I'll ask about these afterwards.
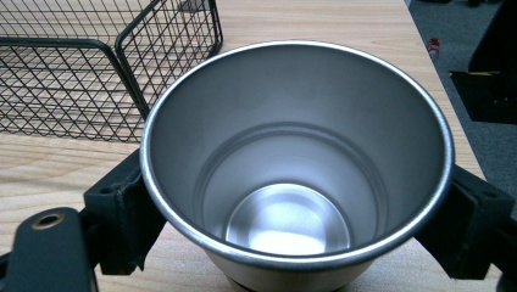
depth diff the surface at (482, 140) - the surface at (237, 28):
59.4 cm
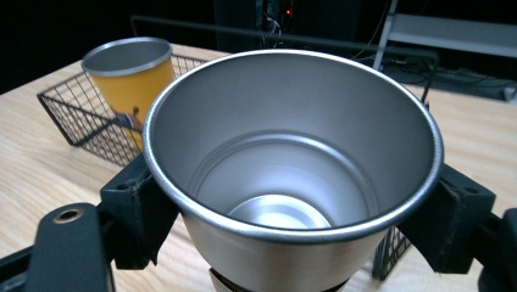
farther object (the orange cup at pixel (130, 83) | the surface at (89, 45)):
the surface at (89, 45)
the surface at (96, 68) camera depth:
27.1 cm
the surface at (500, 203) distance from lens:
24.4 cm
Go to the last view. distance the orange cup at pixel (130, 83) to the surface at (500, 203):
35.8 cm
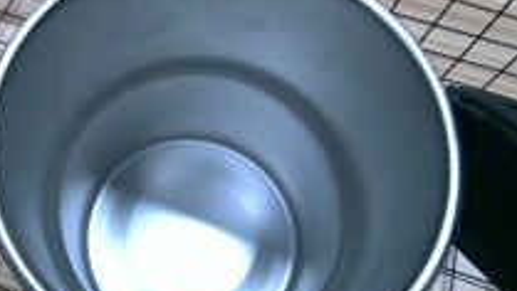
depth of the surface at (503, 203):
8.3 cm
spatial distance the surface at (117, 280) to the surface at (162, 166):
3.0 cm
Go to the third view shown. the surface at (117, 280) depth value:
13.2 cm
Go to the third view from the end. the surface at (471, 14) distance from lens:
146.6 cm
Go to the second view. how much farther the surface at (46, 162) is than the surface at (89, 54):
5.0 cm
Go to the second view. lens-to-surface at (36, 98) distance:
43.0 cm
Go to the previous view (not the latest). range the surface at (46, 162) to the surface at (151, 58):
17.8 cm
